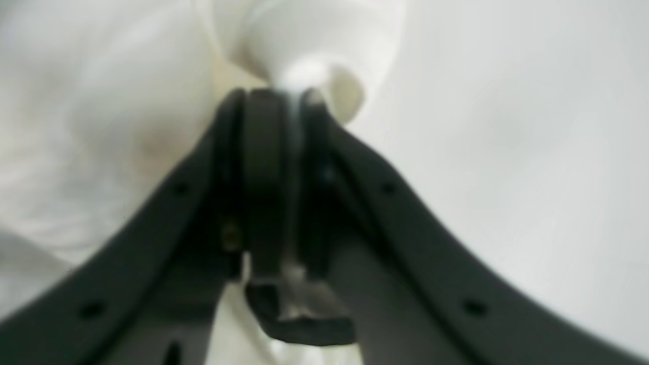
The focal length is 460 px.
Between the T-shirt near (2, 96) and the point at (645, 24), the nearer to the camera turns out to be the T-shirt near (2, 96).
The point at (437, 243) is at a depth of 7.4 centimetres.
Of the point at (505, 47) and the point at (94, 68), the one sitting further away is the point at (505, 47).
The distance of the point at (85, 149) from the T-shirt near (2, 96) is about 3.2 centimetres.
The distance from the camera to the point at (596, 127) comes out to 21.2 centimetres.
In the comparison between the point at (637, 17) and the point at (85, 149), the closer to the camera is the point at (85, 149).
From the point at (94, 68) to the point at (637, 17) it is 23.0 centimetres.
